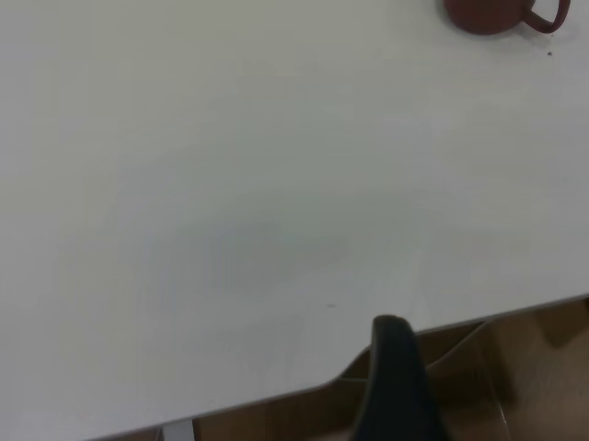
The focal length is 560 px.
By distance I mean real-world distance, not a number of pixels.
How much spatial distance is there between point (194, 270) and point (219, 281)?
25 mm

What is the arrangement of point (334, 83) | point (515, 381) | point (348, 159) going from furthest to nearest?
1. point (515, 381)
2. point (334, 83)
3. point (348, 159)

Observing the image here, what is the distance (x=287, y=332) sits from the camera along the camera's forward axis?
0.465 m

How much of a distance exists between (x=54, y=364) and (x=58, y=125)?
23.4cm

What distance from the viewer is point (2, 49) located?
1.954 feet

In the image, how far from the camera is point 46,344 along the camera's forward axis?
468 millimetres

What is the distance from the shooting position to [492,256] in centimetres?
48.6

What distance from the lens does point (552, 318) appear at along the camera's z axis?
146.3 cm

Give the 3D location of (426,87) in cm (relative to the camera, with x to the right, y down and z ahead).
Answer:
(12.5, -13.9, 56.1)

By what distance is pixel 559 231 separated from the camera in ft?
1.620

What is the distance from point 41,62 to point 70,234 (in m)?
0.203

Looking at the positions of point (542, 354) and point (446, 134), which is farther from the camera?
point (542, 354)

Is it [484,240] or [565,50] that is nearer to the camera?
[484,240]

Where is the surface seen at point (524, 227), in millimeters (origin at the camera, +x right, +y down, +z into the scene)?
(195, 0, 496)

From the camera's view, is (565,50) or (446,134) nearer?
(446,134)

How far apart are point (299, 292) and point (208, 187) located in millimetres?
133

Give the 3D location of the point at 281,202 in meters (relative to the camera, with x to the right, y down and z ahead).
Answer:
(-0.018, -0.023, 0.514)

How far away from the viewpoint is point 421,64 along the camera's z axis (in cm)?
57.3

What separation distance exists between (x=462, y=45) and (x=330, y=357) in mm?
349

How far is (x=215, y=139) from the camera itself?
544mm

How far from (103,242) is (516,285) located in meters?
0.359

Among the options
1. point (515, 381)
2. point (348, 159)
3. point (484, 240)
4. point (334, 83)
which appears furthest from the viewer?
point (515, 381)

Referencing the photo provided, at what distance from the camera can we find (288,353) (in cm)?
45.8
